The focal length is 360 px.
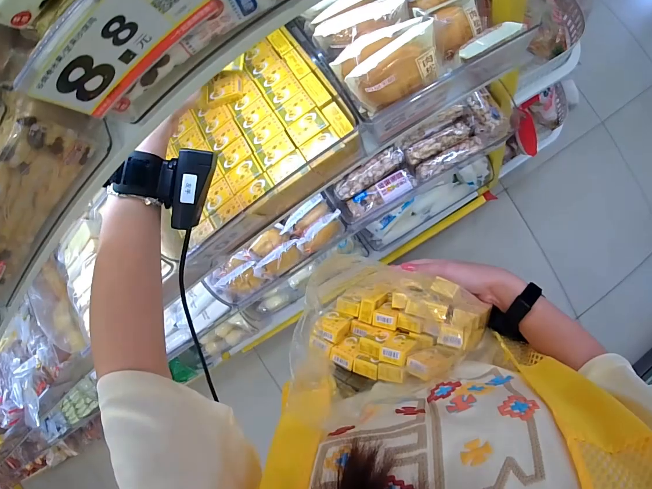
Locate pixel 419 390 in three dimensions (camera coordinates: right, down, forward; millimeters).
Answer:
(86, 136, 305)

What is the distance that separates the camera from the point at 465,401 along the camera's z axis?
0.252 metres

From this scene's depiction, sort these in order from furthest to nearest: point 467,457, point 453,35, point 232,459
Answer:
point 453,35, point 232,459, point 467,457

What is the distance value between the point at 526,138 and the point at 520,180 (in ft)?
2.149

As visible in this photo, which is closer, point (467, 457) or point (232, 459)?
point (467, 457)

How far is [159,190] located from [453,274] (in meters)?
0.326

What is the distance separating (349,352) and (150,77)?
0.301 metres

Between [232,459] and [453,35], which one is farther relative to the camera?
[453,35]

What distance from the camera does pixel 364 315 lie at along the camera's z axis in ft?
1.238

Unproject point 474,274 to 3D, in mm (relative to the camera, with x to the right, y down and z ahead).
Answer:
(176, 35, 398)

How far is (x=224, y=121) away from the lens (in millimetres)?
383

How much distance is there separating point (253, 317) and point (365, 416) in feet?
1.998

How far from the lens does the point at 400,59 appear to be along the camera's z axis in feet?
0.878

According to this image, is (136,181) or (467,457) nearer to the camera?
(467,457)

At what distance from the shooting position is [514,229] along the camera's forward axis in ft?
4.042

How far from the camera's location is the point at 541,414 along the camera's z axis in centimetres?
20.6

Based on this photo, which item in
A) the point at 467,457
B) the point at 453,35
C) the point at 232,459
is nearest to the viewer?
the point at 467,457

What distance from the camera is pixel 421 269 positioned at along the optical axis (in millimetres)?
422

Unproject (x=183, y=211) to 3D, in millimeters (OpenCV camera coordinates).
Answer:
(-123, -29, 290)

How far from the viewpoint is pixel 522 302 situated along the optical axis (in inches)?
14.16

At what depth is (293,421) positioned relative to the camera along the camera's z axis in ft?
0.949

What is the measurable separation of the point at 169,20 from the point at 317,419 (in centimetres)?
31.1

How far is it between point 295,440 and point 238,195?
9.77 inches
